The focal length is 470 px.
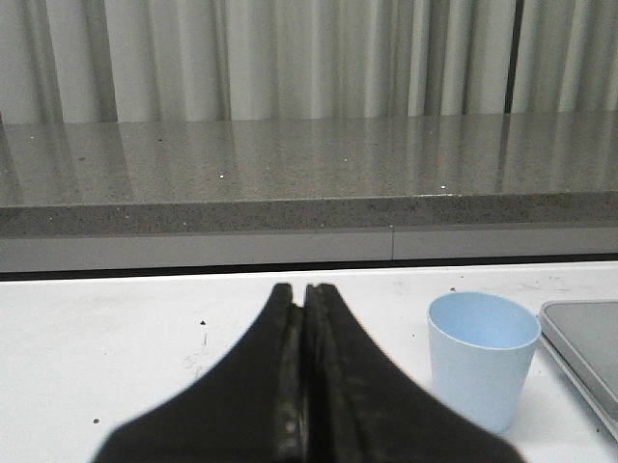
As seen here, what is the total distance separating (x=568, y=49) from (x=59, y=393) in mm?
1207

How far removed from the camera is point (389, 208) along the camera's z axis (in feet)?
1.86

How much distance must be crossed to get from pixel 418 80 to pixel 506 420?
2.766ft

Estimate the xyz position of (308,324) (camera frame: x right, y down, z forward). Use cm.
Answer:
(0.0, 2.7, 11.3)

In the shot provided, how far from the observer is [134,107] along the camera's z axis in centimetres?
110.7

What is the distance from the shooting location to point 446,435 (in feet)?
0.20

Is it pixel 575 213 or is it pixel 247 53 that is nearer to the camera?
pixel 575 213

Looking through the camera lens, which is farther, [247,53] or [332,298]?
[247,53]

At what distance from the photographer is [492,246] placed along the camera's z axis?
0.60 metres

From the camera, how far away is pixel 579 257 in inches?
23.96

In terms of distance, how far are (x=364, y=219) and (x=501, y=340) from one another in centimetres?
23.8

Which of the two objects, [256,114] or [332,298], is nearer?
[332,298]

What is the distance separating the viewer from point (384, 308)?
0.51 metres

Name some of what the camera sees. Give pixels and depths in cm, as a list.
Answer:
- cup (482,360): 31.3 cm

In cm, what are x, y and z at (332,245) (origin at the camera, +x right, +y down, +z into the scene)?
(2.9, 4.4, 59.1)

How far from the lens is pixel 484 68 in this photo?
3.715ft

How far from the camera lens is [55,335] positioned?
47.4 centimetres

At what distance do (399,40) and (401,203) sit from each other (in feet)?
2.02
